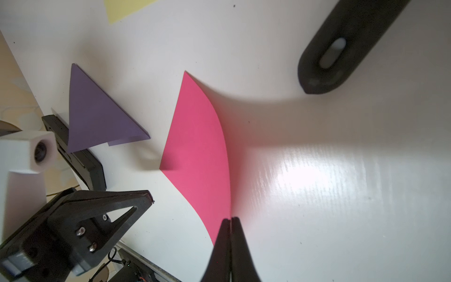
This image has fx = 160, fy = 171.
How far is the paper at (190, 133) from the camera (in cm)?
17.6
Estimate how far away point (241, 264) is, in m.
0.064
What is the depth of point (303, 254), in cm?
14.1
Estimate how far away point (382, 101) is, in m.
0.084
